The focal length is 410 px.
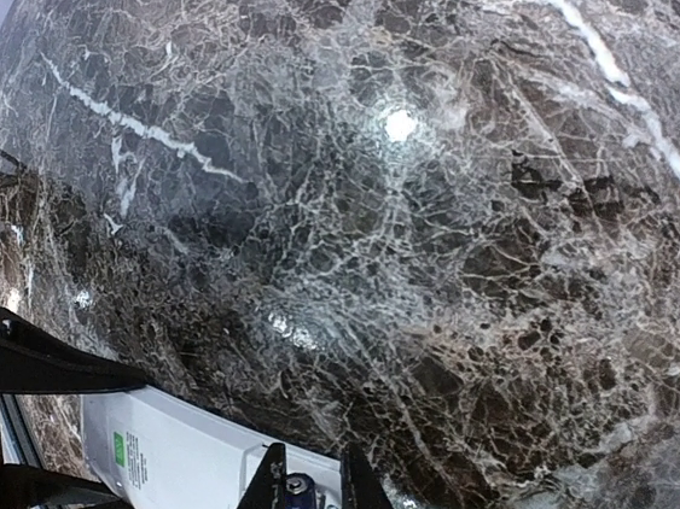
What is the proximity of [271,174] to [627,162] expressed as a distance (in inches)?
4.18

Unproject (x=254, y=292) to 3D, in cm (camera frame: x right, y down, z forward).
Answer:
(-2.8, 1.2, 13.3)

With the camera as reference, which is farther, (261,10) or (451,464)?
(261,10)

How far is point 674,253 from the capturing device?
0.260ft

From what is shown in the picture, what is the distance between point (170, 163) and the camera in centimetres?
15.6

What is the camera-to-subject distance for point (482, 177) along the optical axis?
10.3cm

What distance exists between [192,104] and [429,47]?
96 millimetres

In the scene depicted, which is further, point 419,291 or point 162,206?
point 162,206

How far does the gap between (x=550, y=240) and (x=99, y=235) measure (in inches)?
7.41

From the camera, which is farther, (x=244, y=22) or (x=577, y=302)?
(x=244, y=22)

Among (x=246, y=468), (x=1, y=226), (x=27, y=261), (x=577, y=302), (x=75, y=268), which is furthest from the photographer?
(x=1, y=226)

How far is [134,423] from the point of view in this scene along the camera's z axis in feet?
0.439

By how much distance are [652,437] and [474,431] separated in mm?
49

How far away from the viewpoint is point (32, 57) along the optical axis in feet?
0.864

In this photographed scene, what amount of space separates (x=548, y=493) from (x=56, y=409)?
0.825 feet

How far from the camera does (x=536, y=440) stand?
91 mm

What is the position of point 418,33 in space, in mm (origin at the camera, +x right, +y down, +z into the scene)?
(25, -67, 112)

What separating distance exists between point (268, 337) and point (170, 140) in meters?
0.092

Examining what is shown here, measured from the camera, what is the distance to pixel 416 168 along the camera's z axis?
0.111 metres

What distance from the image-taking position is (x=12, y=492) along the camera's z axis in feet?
0.396

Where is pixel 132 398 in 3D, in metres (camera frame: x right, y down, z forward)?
(-0.077, 0.055, 0.136)

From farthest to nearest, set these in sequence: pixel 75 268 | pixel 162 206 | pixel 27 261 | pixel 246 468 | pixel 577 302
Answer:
1. pixel 27 261
2. pixel 75 268
3. pixel 162 206
4. pixel 246 468
5. pixel 577 302

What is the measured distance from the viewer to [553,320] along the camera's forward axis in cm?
9.3
